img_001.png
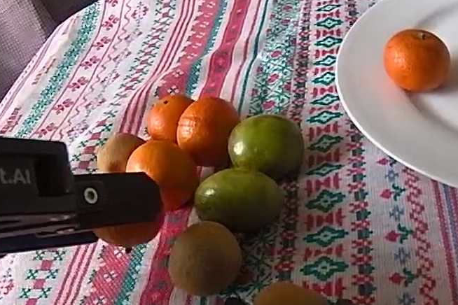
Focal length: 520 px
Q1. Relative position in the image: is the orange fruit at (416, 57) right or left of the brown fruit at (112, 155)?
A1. right

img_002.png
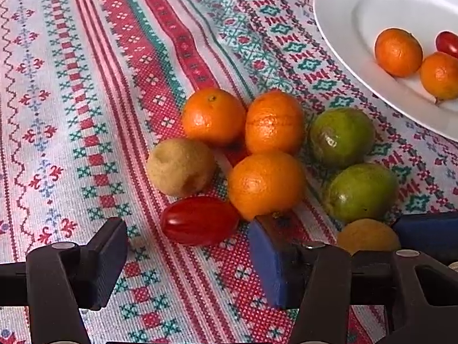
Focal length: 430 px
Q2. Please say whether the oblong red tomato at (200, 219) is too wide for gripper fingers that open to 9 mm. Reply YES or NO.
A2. YES

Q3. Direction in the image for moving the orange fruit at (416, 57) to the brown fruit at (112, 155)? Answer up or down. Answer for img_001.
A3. down

